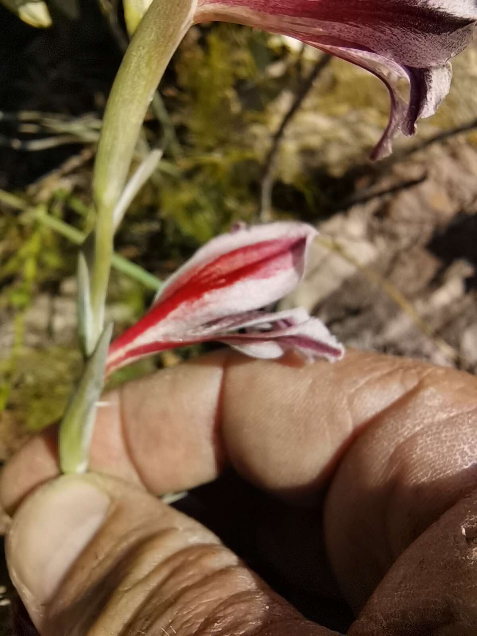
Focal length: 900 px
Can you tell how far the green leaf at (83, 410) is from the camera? ~11.5 cm.
